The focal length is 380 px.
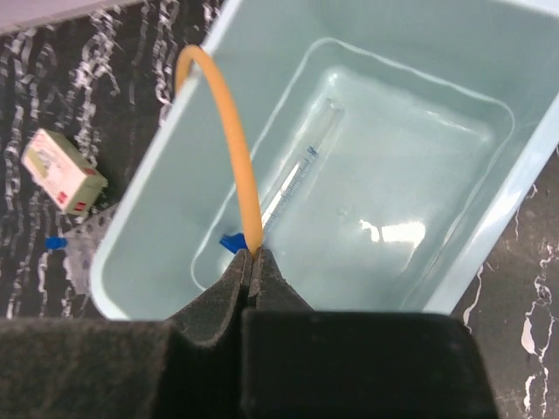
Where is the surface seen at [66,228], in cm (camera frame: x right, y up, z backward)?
(-27.8, -2.5, -48.7)

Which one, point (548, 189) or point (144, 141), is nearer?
point (548, 189)

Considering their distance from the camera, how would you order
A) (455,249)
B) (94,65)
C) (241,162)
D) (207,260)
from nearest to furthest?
1. (241,162)
2. (455,249)
3. (207,260)
4. (94,65)

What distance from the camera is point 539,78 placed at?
0.718 feet

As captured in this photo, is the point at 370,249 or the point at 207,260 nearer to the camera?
the point at 370,249

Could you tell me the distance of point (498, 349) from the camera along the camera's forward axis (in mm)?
299

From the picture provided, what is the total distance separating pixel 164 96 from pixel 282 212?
211mm

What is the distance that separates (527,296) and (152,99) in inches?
17.04

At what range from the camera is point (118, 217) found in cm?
26.9

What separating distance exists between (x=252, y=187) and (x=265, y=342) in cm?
11.2

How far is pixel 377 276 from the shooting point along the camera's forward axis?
335 millimetres

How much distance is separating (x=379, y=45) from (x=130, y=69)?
1.063 feet

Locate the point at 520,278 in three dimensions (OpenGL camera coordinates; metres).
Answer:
(0.190, -0.055, -0.299)

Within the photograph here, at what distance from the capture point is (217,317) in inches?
3.15

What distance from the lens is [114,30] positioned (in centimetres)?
49.4

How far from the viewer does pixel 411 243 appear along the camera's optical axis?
32.7 cm

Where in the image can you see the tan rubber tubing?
[227, 131]

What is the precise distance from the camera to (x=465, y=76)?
0.273 meters
